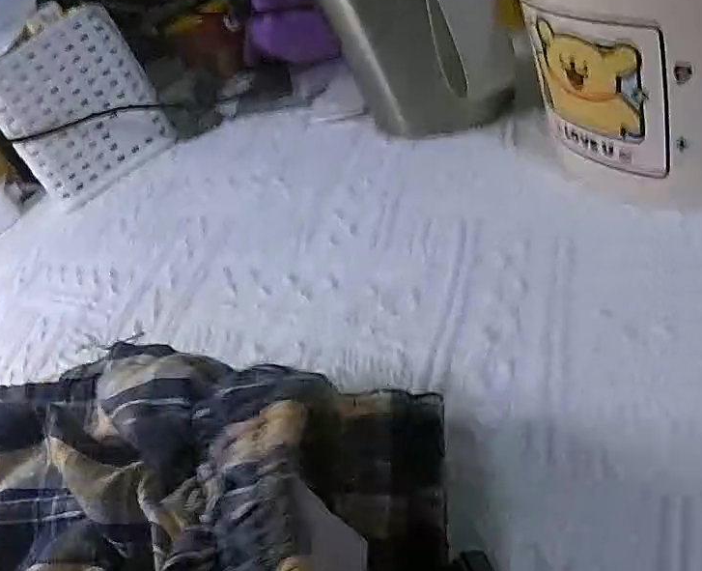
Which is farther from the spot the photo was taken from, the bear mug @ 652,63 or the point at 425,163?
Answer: the point at 425,163
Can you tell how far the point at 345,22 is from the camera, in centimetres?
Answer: roughly 24 cm
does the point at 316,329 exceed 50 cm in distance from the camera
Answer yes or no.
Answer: no
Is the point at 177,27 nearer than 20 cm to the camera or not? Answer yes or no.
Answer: no
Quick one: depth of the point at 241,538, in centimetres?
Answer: roughly 9 cm
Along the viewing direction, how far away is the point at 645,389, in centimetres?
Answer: roughly 14 cm
